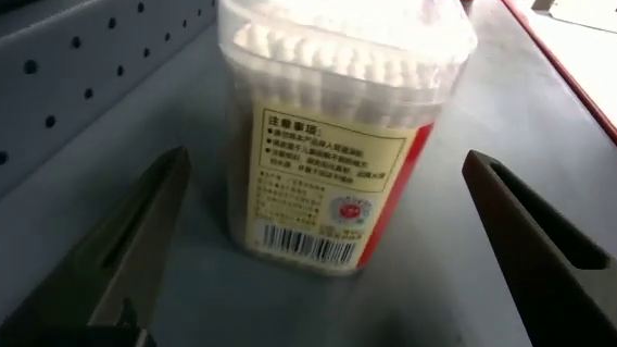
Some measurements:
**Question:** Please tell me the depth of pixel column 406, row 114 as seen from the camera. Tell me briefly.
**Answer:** 0.080 meters.

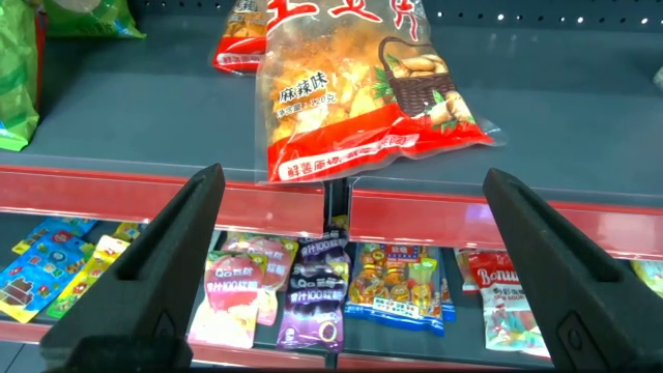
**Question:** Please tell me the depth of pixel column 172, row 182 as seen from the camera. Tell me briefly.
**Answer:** 0.263 meters.

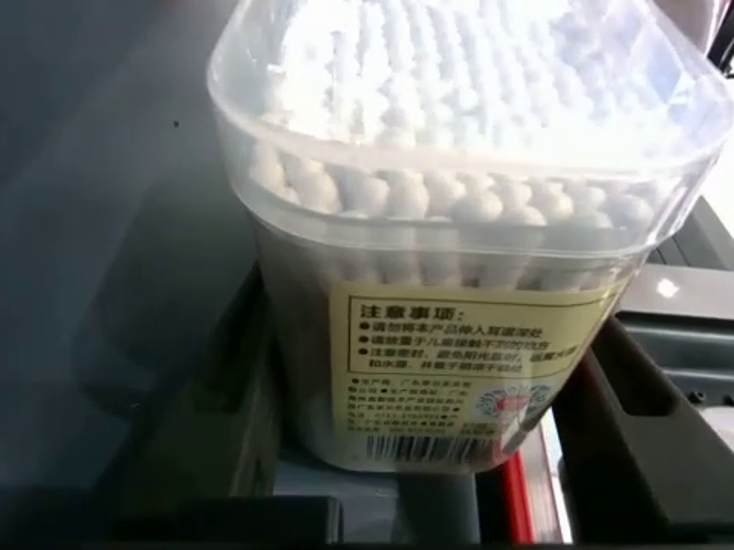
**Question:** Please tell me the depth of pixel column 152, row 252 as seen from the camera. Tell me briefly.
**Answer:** 0.131 meters.

